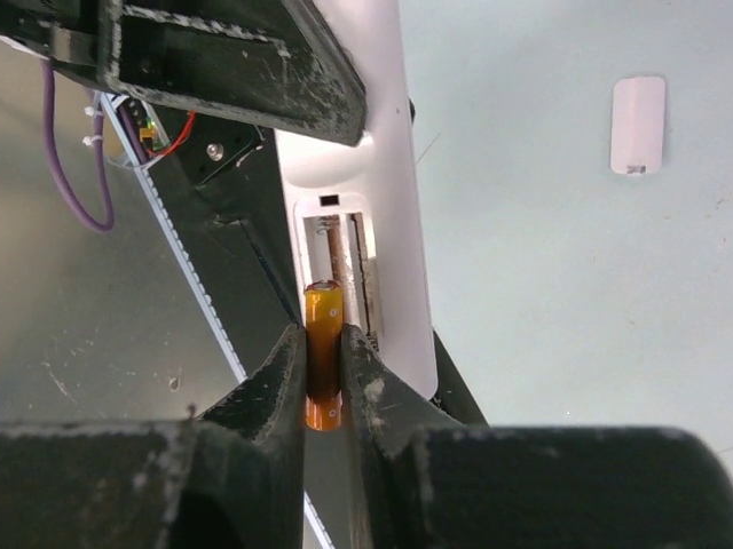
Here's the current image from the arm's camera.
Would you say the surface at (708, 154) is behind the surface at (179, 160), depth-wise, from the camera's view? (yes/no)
No.
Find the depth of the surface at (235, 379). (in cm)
39.6
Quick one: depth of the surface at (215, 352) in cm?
40.1
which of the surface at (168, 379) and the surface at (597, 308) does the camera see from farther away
surface at (168, 379)
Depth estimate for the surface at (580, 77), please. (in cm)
32.7
